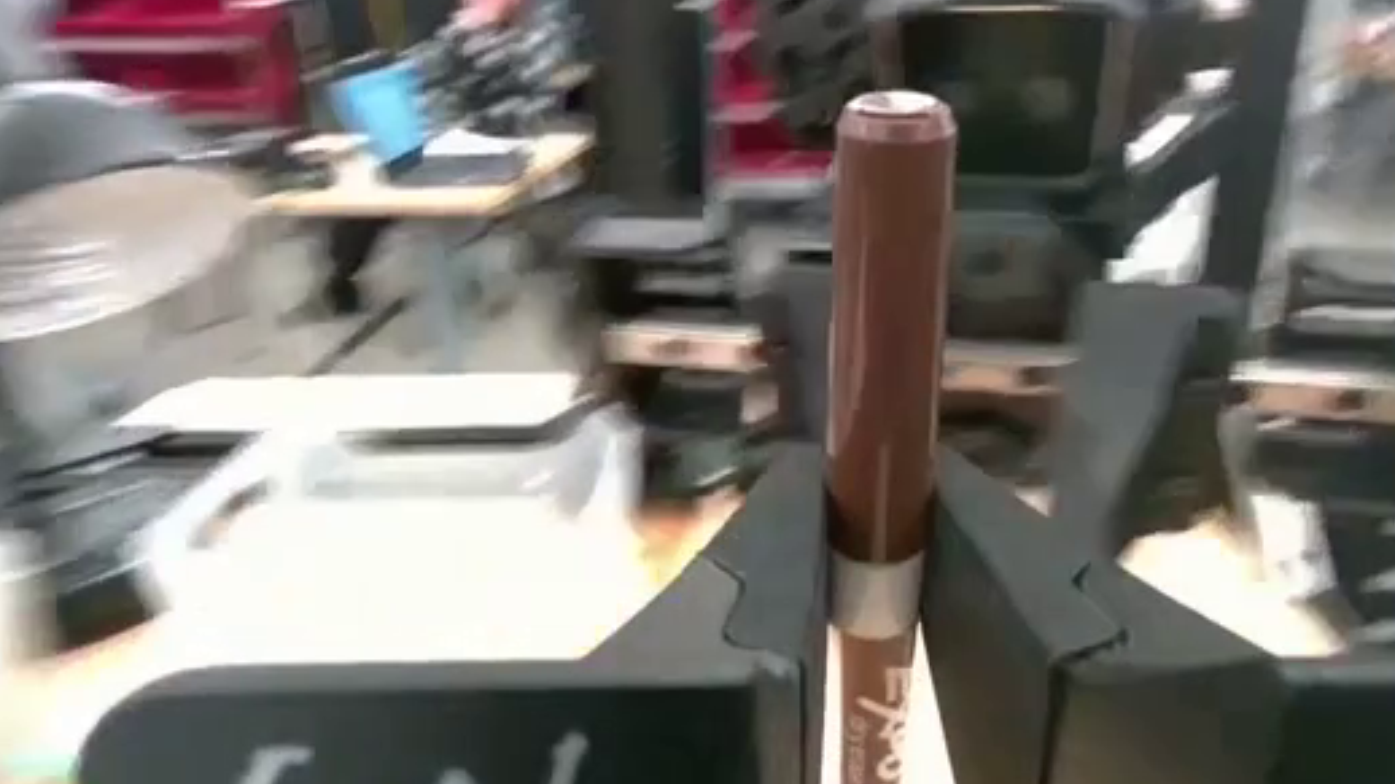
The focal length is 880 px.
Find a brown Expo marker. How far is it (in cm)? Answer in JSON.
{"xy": [887, 362], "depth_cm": 8.1}
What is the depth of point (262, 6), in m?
3.891
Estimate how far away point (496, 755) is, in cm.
3.6
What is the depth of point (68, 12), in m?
3.630
